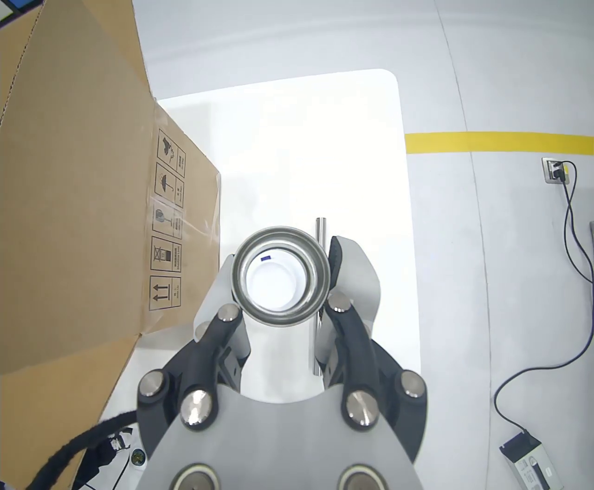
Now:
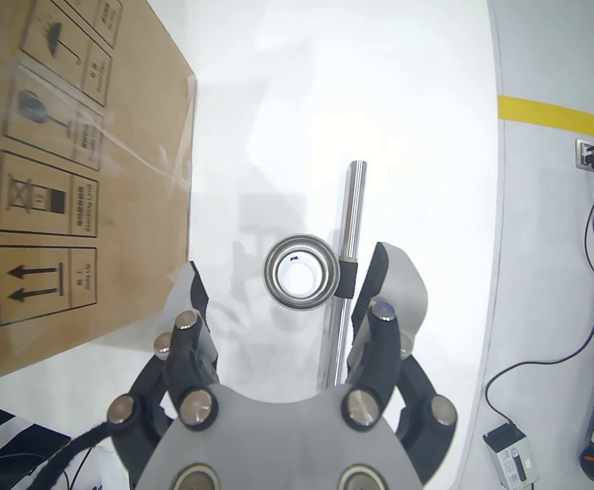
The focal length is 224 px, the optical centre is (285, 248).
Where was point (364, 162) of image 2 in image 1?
[324, 218]
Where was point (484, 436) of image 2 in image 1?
[501, 447]
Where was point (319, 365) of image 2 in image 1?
[308, 350]
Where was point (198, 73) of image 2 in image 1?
[221, 169]
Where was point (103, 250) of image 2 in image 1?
[183, 278]
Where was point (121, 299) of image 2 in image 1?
[189, 306]
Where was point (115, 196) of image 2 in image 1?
[187, 251]
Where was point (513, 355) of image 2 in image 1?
[516, 362]
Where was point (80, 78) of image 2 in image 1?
[173, 197]
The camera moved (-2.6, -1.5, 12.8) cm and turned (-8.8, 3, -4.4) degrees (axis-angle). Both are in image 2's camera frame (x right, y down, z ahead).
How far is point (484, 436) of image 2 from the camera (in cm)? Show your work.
In image 1: (501, 447)
Lens distortion: too large to triangulate
Depth ≈ 71.3 cm
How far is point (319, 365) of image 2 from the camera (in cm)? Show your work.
In image 1: (308, 350)
Lens distortion: small
Without the rotation = (308, 350) rotated by (8.8, -3, 4.4) degrees = (289, 312)
Parallax in y = 312 − 365 = -53 px
Pixels from centre = 312 − 248 = 64 px
Depth = (focal length × move down − pixels from centre × move ahead) / parallax = (224 × (-1.5) − 64 × 12.8) / (-53) = (-336 − 819.2) / (-53) = -1155.2 / (-53) = 21.8 cm
